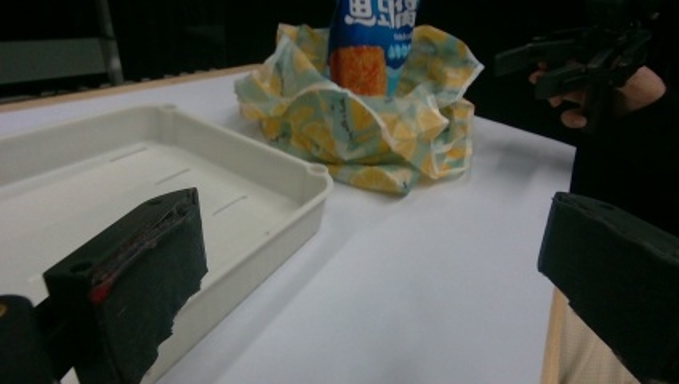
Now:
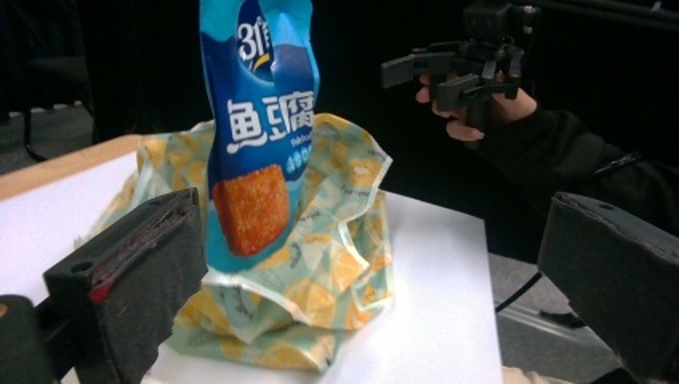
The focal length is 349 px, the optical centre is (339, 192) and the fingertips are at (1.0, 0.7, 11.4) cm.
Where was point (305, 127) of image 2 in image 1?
[407, 26]
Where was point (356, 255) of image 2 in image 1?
[438, 114]
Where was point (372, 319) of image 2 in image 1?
[446, 180]
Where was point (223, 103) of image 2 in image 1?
out of view
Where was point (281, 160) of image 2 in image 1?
[384, 44]
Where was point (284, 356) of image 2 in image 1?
[370, 176]
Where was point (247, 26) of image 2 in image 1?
out of view
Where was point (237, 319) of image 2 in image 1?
[340, 133]
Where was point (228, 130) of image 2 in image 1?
[347, 3]
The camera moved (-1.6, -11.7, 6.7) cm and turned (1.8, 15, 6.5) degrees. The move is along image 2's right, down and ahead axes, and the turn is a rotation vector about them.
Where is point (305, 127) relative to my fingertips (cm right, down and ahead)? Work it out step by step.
Match in image 1: (407, 26)
Lens distortion: small
With the camera's turn undone = (407, 26) rotated by (-1.8, -15, -6.5) degrees = (297, 39)
Disparity in y = 39 - 127 = -88 px
Pixels from centre = 39 - 192 = -153 px
Depth = (focal length * move down - pixels from centre * move ahead) / disparity = (349 * (-11.7) - (-153) * 6.7) / (-88) = (-4083.3 - (-1025.1)) / (-88) = -3058.2 / (-88) = 34.8 cm
Right of the camera = (x - centre x) * depth / focal length = (305 - 339) * 34.8 / 349 = -3.4 cm
Down from the camera = (y - centre y) * depth / focal length = (127 - 192) * 34.8 / 349 = -6.5 cm
From the fingertips = (right, down, depth) - fingertips = (-3.4, -6.5, 34.8) - (1.0, 0.7, 11.4) = (-4.4, -7.2, 23.4) cm
Would closing now pinch that exact spot? no
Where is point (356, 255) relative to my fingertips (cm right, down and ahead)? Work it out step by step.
Match in image 1: (438, 114)
Lens distortion: small
With the camera's turn undone = (438, 114) rotated by (-1.8, -15, -6.5) degrees = (336, 123)
Disparity in y = 123 - 255 = -132 px
Pixels from centre = 123 - 192 = -69 px
Depth = (focal length * move down - pixels from centre * move ahead) / disparity = (349 * (-11.7) - (-69) * 6.7) / (-132) = (-4083.3 - (-462.3)) / (-132) = -3621 / (-132) = 27.4 cm
Right of the camera = (x - centre x) * depth / focal length = (356 - 339) * 27.4 / 349 = 1.3 cm
Down from the camera = (y - centre y) * depth / focal length = (255 - 192) * 27.4 / 349 = 4.9 cm
From the fingertips = (right, down, depth) - fingertips = (1.3, 4.9, 27.4) - (1.0, 0.7, 11.4) = (0.3, 4.2, 16.0) cm
Would closing now pinch that exact spot? no
